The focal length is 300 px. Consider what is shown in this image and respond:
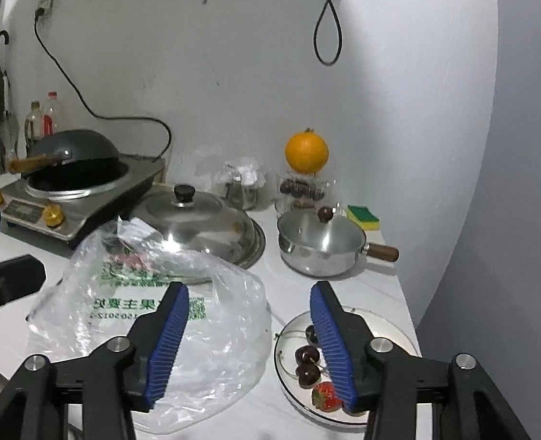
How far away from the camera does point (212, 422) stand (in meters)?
0.254

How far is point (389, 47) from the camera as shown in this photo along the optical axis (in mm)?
613

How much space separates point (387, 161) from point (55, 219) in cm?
76.7

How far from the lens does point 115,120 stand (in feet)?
2.624

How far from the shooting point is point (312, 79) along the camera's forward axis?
682 millimetres

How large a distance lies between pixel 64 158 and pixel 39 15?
715 millimetres

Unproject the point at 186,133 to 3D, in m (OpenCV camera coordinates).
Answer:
(-0.236, -0.244, 0.787)

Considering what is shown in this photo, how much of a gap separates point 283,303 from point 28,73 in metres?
1.222

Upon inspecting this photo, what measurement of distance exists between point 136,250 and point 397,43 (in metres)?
0.747

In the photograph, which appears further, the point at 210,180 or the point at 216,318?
the point at 210,180

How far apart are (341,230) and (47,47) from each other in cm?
114.9

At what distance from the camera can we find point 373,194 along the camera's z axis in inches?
30.62

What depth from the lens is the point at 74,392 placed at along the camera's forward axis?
0.190 ft

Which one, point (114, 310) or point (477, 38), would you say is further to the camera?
point (477, 38)

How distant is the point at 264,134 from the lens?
0.759 m

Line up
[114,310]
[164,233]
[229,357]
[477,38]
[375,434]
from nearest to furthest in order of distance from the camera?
[375,434], [229,357], [114,310], [164,233], [477,38]

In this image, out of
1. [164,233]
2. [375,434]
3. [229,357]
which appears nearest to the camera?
[375,434]

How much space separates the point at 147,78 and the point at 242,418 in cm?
84.2

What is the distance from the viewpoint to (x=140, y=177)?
2.126ft

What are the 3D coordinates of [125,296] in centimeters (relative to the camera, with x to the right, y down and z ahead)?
(-22.0, 12.0, 40.5)

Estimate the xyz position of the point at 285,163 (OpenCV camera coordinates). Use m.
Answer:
(0.041, -0.150, 0.783)

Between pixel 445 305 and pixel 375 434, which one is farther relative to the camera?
pixel 445 305

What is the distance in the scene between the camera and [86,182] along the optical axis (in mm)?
545
